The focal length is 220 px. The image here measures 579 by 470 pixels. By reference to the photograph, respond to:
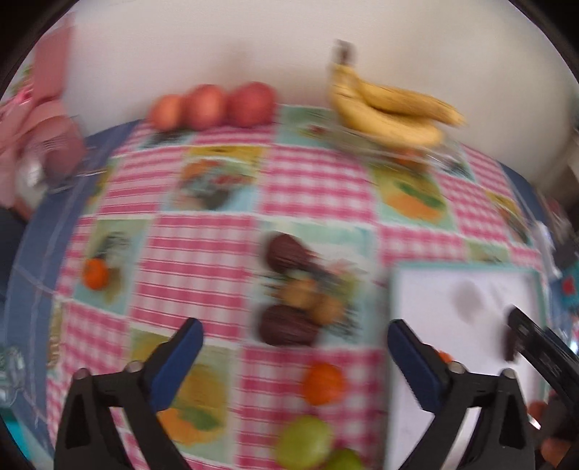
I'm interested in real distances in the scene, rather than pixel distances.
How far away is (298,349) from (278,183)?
174 millimetres

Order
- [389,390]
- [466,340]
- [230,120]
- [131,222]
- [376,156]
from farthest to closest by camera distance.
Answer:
1. [230,120]
2. [376,156]
3. [131,222]
4. [466,340]
5. [389,390]

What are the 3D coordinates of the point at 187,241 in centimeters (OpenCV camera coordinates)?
(-10.9, -1.4, 21.1)

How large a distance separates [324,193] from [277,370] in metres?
0.184

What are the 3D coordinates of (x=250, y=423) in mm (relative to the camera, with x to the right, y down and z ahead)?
(-36, 143, 145)

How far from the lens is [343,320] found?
0.613ft

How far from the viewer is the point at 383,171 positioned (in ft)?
0.857

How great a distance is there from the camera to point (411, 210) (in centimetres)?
23.3

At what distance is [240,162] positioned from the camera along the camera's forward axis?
0.255m

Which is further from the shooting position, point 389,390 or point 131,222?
point 131,222

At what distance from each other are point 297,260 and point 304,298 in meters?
0.033

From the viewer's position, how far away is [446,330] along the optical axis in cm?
17.8

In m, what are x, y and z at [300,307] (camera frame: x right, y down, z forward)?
(0.006, 0.042, 0.174)

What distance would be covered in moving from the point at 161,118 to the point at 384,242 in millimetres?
375

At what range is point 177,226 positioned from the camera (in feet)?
0.711

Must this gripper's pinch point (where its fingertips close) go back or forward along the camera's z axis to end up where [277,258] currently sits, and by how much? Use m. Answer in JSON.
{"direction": "forward", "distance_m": 0.052}

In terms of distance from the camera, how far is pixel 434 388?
0.190ft

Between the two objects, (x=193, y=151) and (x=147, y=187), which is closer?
(x=147, y=187)

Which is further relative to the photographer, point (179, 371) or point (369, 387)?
point (369, 387)

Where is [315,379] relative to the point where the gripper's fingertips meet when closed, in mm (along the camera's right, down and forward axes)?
(16, 55, 10)

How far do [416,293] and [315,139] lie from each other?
0.242 metres

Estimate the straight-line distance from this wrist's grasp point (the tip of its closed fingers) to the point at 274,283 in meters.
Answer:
0.070

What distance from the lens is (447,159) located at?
215mm

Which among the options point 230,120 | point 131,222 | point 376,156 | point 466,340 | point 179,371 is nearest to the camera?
point 179,371

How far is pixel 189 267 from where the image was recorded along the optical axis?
0.657ft

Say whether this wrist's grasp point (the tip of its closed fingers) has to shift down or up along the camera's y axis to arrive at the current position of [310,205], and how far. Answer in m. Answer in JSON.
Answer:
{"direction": "up", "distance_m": 0.087}

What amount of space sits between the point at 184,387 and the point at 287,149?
0.976 feet
